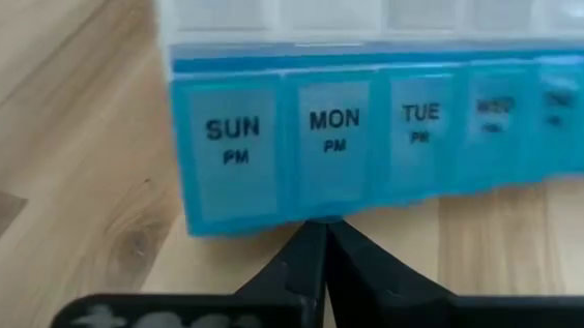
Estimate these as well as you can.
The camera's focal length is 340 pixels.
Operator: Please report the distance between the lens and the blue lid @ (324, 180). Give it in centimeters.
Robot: Close to 8.7 centimeters.
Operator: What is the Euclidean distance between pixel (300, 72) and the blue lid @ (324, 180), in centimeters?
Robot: About 2.8 centimeters, straight-line.
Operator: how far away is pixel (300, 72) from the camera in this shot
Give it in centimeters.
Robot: Looks like 7.9 centimeters.
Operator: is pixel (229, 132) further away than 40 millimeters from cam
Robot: Yes
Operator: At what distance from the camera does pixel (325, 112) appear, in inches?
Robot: Looks like 3.2 inches.
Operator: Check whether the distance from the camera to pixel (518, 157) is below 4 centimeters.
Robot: No
